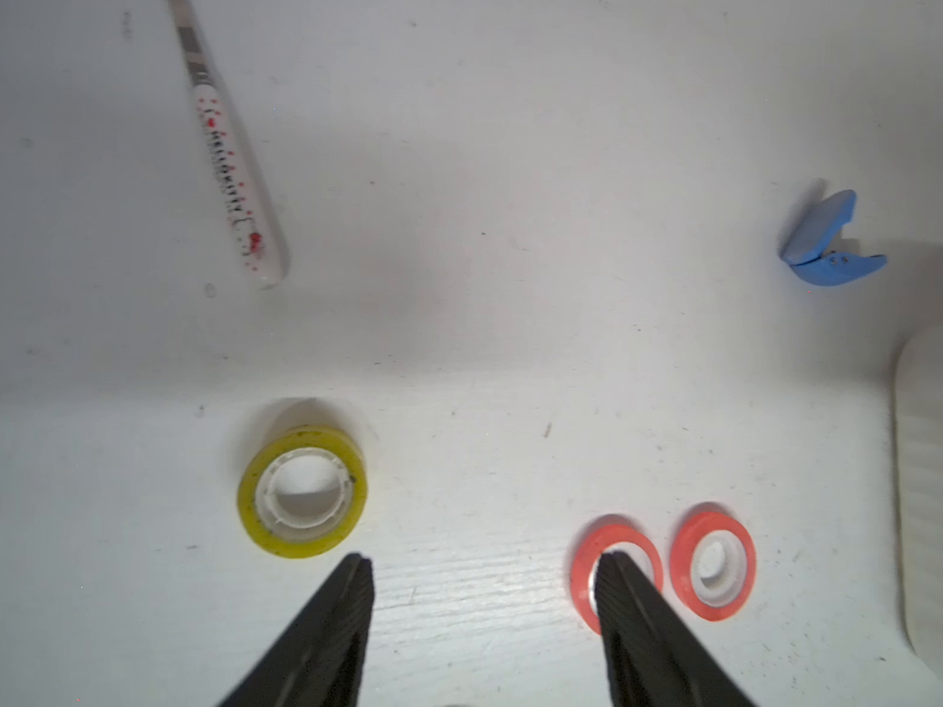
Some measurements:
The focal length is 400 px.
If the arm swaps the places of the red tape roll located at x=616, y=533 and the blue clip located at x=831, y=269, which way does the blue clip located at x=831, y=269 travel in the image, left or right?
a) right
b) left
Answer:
b) left
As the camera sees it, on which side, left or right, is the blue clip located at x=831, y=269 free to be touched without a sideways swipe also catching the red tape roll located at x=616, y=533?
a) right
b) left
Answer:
a) right
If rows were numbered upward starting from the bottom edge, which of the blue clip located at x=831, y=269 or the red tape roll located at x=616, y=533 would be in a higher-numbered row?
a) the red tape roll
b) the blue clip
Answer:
b) the blue clip
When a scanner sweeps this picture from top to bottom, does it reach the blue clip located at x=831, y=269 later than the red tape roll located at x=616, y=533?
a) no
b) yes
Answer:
a) no
